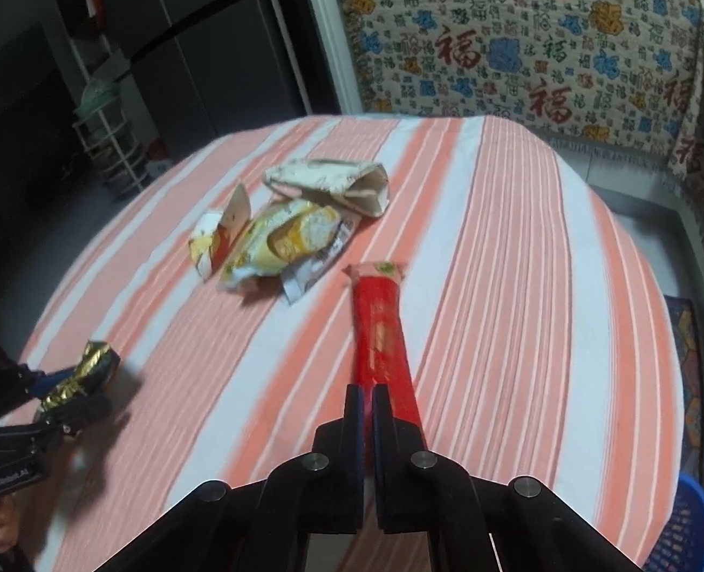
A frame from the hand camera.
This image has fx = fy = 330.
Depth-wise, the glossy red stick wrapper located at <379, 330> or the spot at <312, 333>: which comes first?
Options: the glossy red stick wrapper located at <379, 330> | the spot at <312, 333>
the glossy red stick wrapper located at <379, 330>
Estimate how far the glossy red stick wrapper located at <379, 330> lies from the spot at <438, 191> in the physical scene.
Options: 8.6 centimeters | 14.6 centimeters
14.6 centimeters
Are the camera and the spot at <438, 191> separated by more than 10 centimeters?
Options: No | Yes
Yes
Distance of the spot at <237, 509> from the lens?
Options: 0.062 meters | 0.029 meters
0.062 meters
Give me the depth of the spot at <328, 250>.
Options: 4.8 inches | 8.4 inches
8.4 inches
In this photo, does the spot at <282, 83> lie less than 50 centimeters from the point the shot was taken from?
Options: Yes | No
No
